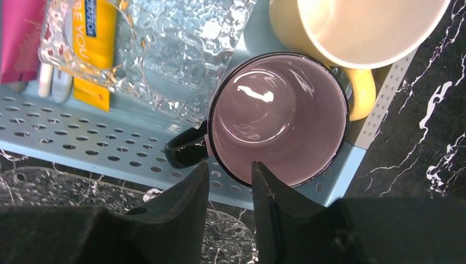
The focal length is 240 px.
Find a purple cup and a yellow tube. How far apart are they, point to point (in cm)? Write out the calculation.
Purple cup: pixel (276, 124), depth ≈ 18.4 cm
Yellow tube: pixel (94, 13), depth ≈ 17.2 cm
Difference in the image plane ≈ 15.6 cm
Depth difference = 18.4 - 17.2 = 1.2 cm
Straight-line distance = sqrt(difference in the image plane^2 + depth difference^2) = sqrt(15.6^2 + 1.2^2) = 15.6 cm
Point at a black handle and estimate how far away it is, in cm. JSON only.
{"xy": [185, 149], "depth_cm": 16.3}
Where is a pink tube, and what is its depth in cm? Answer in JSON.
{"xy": [23, 12], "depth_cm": 16.6}
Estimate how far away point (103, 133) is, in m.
0.19
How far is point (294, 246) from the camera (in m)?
0.05
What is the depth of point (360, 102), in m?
0.14
